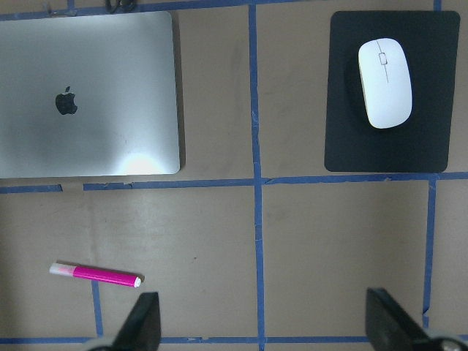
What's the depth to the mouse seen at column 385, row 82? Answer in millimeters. 425 millimeters
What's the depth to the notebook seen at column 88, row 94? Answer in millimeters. 464 millimeters
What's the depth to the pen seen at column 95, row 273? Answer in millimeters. 501 millimeters
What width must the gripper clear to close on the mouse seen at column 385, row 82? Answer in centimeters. 6.0 centimeters
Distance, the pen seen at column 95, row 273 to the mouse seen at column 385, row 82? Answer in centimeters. 47.8 centimeters
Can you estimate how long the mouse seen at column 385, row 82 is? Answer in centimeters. 11.3 centimeters
